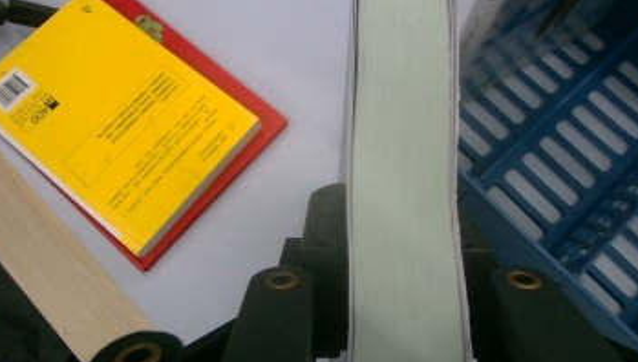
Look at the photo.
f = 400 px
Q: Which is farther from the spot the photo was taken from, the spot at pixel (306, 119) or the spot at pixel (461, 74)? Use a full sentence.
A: Given the spot at pixel (306, 119) and the spot at pixel (461, 74), the farther one from the lens is the spot at pixel (306, 119).
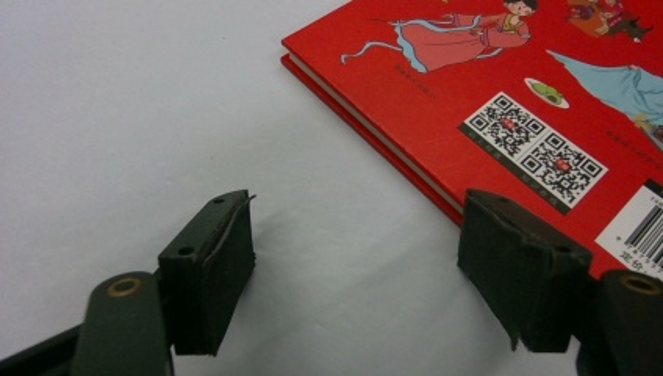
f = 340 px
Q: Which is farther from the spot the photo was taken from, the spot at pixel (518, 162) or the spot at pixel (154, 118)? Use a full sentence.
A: Given the spot at pixel (518, 162) and the spot at pixel (154, 118), the farther one from the lens is the spot at pixel (154, 118).
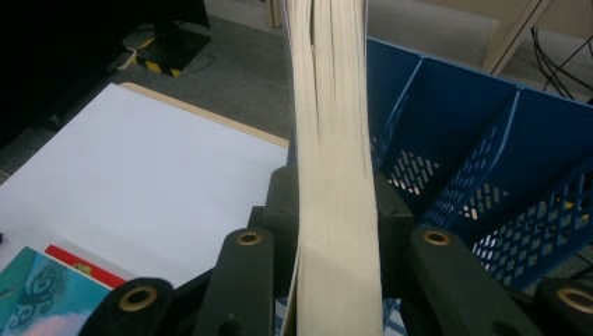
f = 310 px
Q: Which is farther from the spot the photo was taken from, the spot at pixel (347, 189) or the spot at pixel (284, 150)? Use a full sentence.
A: Given the spot at pixel (347, 189) and the spot at pixel (284, 150), the farther one from the lens is the spot at pixel (284, 150).
